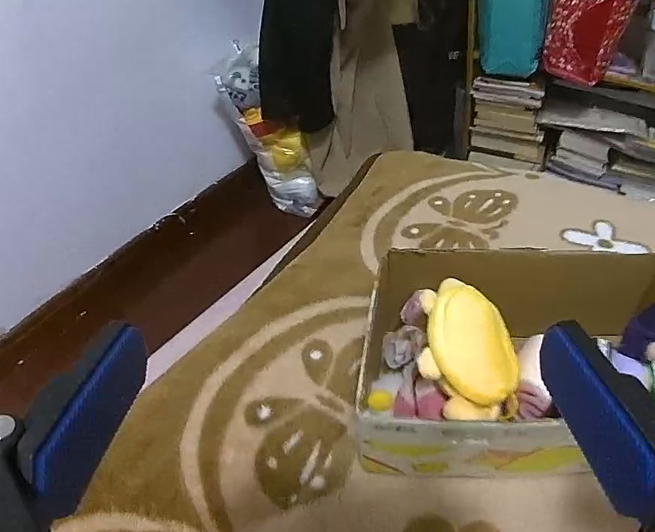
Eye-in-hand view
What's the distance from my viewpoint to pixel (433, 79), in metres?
The camera is 1.208 metres from pixel (433, 79).
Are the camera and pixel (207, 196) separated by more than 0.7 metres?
Yes
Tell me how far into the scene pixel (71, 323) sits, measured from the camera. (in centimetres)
I'd estimate 105.9 centimetres.
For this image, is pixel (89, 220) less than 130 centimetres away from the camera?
Yes
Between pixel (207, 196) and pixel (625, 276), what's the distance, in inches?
Around 46.3 inches, point to point.
